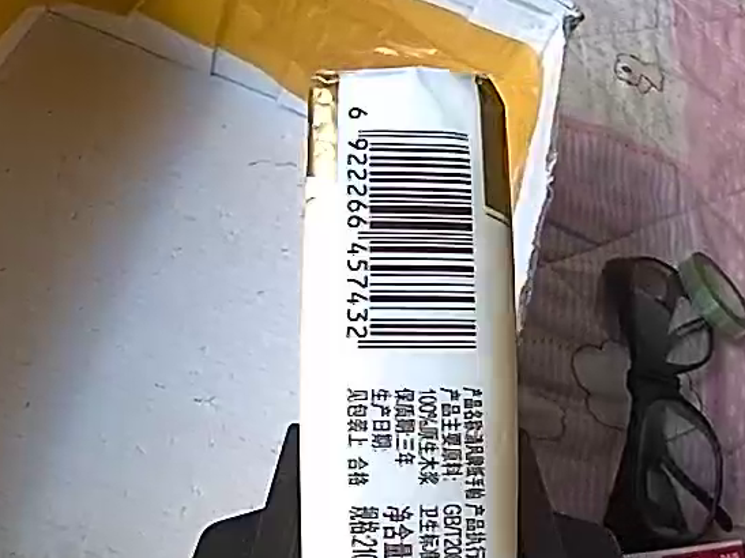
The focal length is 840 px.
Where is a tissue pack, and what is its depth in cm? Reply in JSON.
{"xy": [414, 374], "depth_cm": 8.8}
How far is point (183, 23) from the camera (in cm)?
35.3
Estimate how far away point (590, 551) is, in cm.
9.0
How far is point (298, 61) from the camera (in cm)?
35.6
